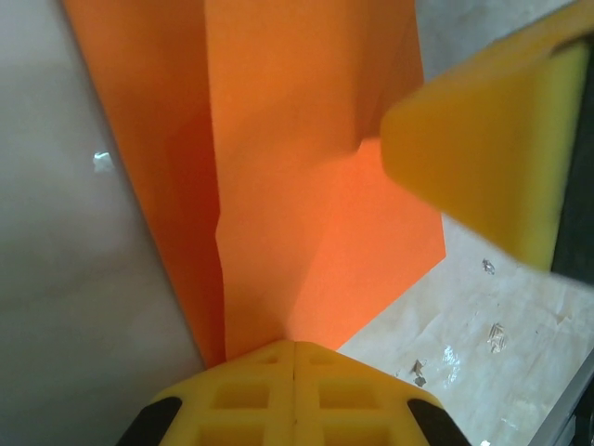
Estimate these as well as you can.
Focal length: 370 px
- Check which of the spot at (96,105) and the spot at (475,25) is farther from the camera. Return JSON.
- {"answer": "spot at (475,25)"}
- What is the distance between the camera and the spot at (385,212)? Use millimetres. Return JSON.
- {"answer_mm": 111}
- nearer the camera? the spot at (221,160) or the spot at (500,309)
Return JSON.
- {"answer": "spot at (221,160)"}
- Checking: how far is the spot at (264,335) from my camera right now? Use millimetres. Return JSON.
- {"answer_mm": 90}
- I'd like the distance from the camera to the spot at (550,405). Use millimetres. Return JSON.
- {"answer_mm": 250}
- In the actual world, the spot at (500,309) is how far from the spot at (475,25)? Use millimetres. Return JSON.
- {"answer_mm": 126}
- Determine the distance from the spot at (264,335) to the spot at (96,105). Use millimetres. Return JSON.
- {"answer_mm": 61}
